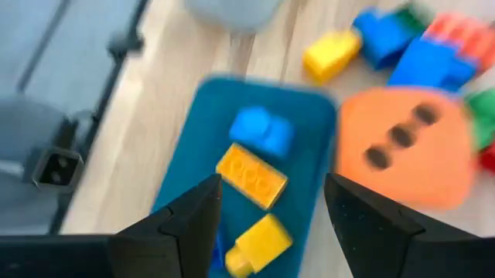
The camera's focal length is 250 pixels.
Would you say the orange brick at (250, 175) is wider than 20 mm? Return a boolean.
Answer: True
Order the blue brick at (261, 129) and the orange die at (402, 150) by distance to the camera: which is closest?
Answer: The orange die
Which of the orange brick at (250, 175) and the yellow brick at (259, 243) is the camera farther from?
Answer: The orange brick
